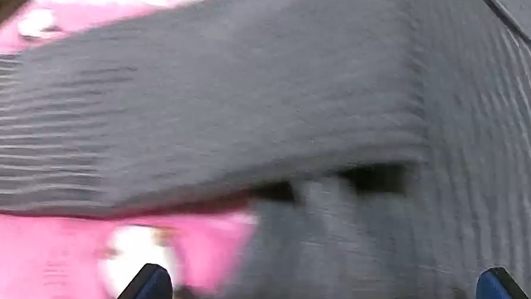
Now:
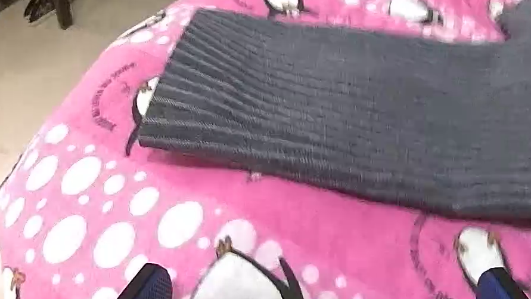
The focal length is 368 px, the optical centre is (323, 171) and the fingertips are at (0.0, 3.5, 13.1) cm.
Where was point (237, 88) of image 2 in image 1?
out of view
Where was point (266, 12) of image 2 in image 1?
[22, 44]
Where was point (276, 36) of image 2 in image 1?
[7, 70]
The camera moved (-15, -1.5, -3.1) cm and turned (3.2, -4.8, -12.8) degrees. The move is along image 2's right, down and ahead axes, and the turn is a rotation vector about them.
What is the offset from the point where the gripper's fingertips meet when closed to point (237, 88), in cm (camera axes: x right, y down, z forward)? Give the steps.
Match in image 1: out of view, so can't triangulate
Depth by eye ≈ 17.6 cm
Right of the camera ≈ -4.3 cm
Down from the camera ≈ -4.1 cm
From the fingertips = (right, down, depth) - fingertips = (-4.3, -4.1, 17.6) - (0.0, 3.5, 13.1) = (-4.3, -7.6, 4.5) cm
Is that point where the fingertips would close? no
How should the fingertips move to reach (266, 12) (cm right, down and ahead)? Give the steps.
Match in image 1: (22, 44)
Lens distortion: too large to triangulate
Depth by eye ≈ 25.8 cm
Right of the camera ≈ -4.3 cm
Down from the camera ≈ -12.1 cm
From the fingertips = (right, down, depth) - fingertips = (-4.3, -12.1, 25.8) - (0.0, 3.5, 13.1) = (-4.3, -15.6, 12.7) cm
Is that point where the fingertips would close? no
